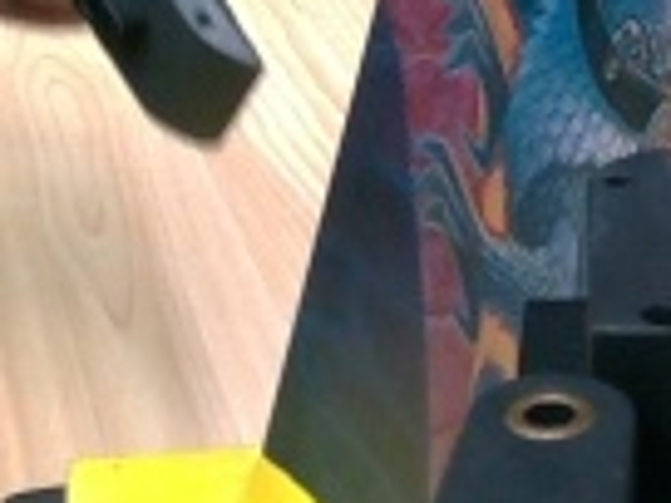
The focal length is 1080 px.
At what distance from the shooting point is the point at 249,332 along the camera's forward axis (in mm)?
364

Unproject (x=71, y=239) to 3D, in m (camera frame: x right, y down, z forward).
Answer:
(-0.083, -0.005, 0.387)

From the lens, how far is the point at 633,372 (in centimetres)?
7.6

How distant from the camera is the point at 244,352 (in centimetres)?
35.6

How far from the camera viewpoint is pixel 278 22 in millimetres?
550

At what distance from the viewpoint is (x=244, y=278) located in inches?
15.21

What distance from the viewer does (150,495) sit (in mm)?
238

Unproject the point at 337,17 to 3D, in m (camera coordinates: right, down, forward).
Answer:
(0.003, -0.122, 0.569)

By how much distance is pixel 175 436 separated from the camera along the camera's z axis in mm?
324

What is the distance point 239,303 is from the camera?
375 millimetres

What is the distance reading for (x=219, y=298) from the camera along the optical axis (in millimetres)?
375
